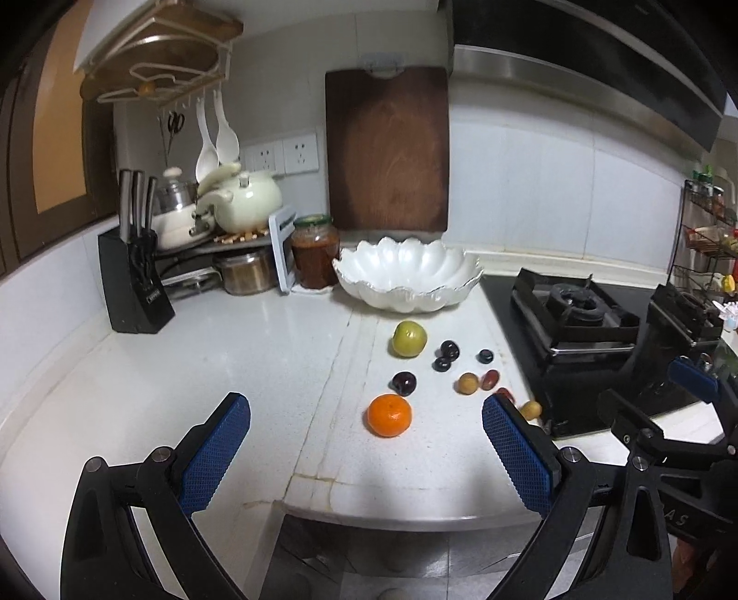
If you could just squeeze the yellow-green fruit near x=411, y=338 through an opening, would the dark wooden cutting board near x=385, y=128 make it through that same opening? Format: JSON
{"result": "no"}
Is it a mistake to try to cover the dark wooden cutting board near x=385, y=128 with a cloth cut exactly to the outline of the yellow-green fruit near x=411, y=338? Format: JSON
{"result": "yes"}
